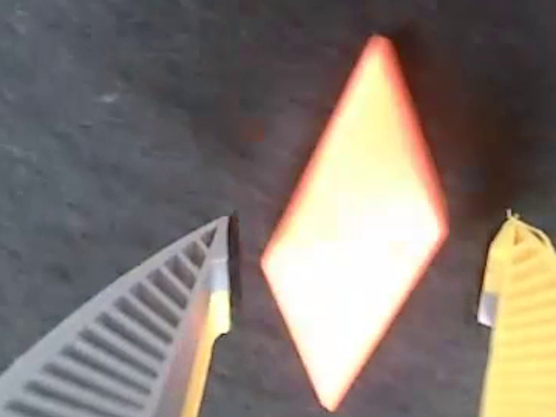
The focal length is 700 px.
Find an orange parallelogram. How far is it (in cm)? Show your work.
Pixel: (362, 227)
Edges: (294, 193), (430, 259)
Apparent span = sqrt((430 - 294)^2 + (259 - 193)^2) = 151 px
Actual span: about 2.8 cm
Distance from the camera = focal length * actual span / apparent span = 700 * 2.8 / 151 = 13.0 cm
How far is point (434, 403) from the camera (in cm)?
14.5
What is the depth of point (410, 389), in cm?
14.6
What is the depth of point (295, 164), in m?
0.132
